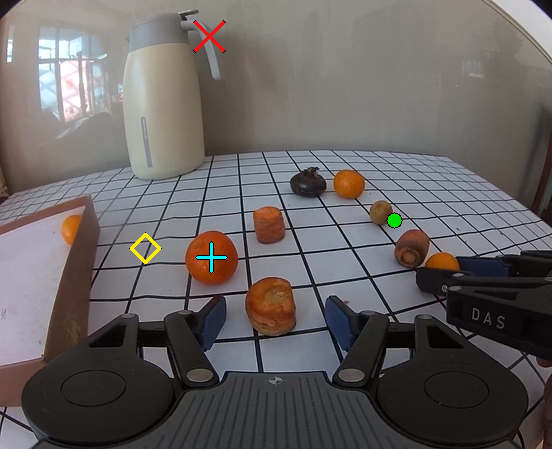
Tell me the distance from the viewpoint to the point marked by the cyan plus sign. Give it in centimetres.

~17.4 centimeters

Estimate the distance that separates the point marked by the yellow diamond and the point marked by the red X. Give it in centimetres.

~31.3 centimeters

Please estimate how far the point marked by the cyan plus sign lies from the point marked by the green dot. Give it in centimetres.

~20.8 centimeters

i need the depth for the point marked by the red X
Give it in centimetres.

~28.5 centimeters

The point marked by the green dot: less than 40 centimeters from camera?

Yes

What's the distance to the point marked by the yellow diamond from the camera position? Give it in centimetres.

~23.1 centimeters

